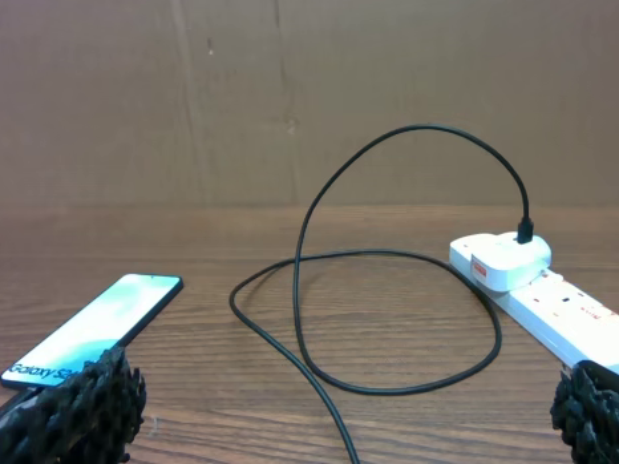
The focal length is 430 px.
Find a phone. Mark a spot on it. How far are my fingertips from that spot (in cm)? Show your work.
Where the fingertips would meet: at (359, 381), depth ≈ 9.5 cm
Phone: at (112, 319), depth ≈ 40.7 cm
Ahead = object depth - fingertip depth = 40.7 - 9.5 = 31.2 cm
Right of the fingertips ≈ -23.5 cm
Down from the fingertips ≈ 5.7 cm
Straight-line distance = √(ahead² + right² + down²) = √(31.2² + (-23.5)² + 5.7²) = 39.5 cm
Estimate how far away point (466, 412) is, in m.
0.305
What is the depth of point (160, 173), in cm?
66.5
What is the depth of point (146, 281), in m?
0.467
